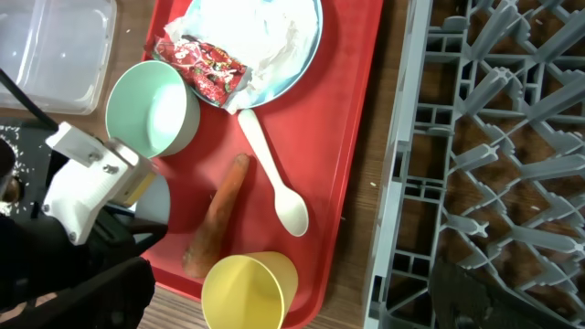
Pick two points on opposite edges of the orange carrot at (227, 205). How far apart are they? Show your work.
Physical size ≈ 13.3 cm
Edge pixels: (191, 276), (248, 166)
Apparent size = √((248 - 191)² + (276 - 166)²) = 124 px
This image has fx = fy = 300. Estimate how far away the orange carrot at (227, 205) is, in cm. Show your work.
Distance = focal length · physical size / apparent size = 300 · 13.3 / 124 = 32.2 cm
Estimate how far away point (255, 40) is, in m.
0.338
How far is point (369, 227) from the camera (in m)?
0.304
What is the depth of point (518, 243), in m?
0.261
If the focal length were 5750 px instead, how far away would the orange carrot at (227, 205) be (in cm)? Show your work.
Distance = focal length · physical size / apparent size = 5750 · 13.3 / 124 = 616.7 cm
